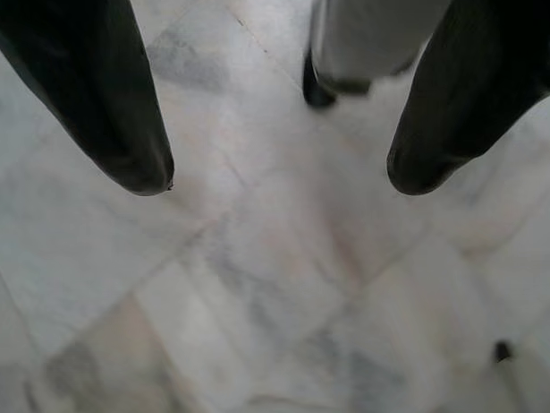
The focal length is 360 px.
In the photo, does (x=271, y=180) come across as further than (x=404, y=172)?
Yes

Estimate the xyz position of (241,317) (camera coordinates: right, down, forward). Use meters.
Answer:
(-0.061, 0.208, 0.666)

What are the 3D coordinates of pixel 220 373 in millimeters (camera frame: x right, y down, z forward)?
(-104, 320, 680)

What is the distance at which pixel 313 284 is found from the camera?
654 mm

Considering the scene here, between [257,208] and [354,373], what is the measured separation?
1.194ft

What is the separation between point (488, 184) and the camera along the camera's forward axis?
62.7 cm

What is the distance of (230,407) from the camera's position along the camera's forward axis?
0.687m

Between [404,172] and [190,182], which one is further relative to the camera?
[190,182]

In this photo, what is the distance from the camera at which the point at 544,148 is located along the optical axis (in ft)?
2.029

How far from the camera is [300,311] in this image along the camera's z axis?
2.164 feet

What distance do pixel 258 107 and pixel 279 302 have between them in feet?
1.160

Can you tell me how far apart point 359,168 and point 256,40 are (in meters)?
0.286

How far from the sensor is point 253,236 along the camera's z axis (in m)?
0.652

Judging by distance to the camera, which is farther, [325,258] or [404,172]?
[325,258]

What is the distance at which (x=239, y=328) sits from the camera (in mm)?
668

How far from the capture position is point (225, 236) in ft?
2.147

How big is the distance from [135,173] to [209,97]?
58.1cm

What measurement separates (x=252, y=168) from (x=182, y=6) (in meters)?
0.305

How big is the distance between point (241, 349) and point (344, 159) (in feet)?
1.323

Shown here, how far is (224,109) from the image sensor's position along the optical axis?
0.631 meters

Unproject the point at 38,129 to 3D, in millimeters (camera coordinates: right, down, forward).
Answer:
(-435, -142, 655)
